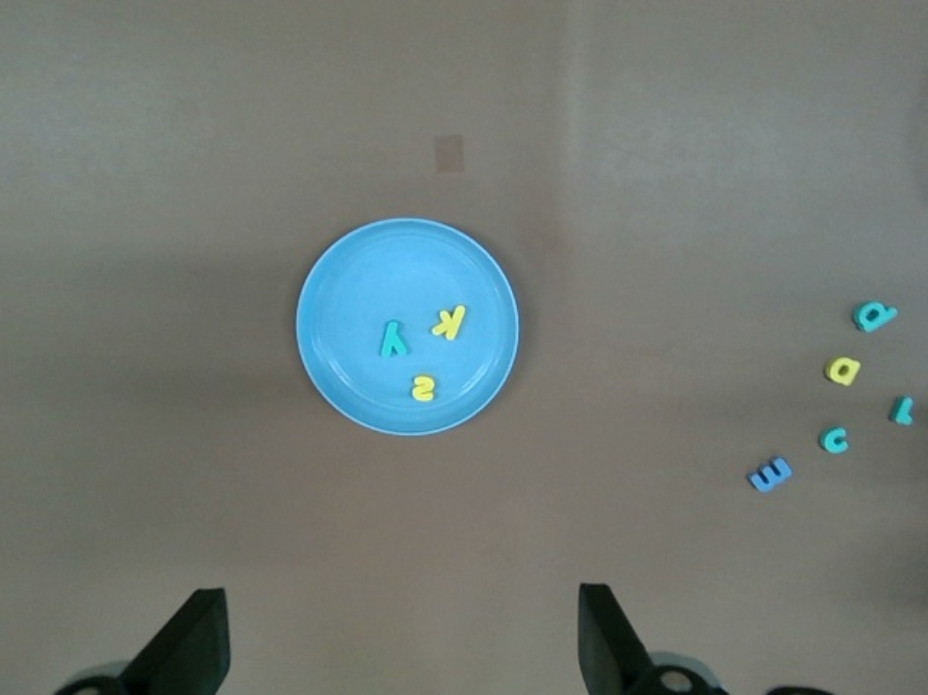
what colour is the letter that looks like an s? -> the s-shaped letter is yellow.
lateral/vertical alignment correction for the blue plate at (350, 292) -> Left by 7.4 cm, up by 10.2 cm.
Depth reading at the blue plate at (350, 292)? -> 53.7 cm.
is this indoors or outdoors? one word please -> indoors
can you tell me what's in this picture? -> a round blue plate with three small letters on it sits on a plain brownish-grey surface, with five more colourful letters scattered to the right and two dark gripper fingers at the bottom.
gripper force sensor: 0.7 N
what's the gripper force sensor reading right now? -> the gripper force sensor reads 0.7 N.
